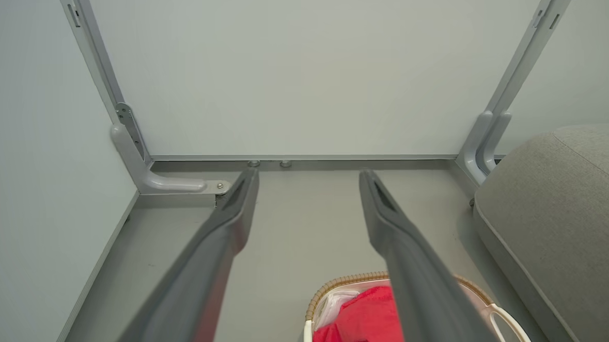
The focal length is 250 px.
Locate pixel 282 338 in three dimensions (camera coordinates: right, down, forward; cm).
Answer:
(-3.9, 30.5, 45.9)

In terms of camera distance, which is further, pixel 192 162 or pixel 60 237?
pixel 192 162

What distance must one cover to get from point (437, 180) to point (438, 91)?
0.992 ft

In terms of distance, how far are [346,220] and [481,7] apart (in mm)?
576

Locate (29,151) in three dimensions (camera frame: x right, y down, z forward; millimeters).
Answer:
(-357, -25, 304)

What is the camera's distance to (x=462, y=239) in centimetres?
65.2

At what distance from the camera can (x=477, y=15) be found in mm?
536

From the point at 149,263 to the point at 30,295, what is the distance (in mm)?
238

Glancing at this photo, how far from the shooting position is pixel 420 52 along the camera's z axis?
57.7 cm

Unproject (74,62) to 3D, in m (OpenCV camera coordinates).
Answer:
(-0.366, -0.172, 0.375)

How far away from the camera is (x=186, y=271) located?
65 millimetres

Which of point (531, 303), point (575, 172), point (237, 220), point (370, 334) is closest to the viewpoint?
point (237, 220)

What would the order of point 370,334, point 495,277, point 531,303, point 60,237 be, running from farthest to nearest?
point 495,277
point 531,303
point 60,237
point 370,334

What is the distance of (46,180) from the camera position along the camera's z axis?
0.334 meters

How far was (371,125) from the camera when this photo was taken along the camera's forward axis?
694 millimetres

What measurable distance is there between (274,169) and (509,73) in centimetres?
70.0

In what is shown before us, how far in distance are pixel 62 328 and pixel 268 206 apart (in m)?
0.450

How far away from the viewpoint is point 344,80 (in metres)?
0.603

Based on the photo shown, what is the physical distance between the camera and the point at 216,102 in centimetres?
60.3

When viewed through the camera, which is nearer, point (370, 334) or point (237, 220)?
point (237, 220)

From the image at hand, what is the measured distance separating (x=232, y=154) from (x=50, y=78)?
41.9 centimetres

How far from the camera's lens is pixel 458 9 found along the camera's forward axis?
0.524 meters

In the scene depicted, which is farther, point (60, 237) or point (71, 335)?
point (71, 335)
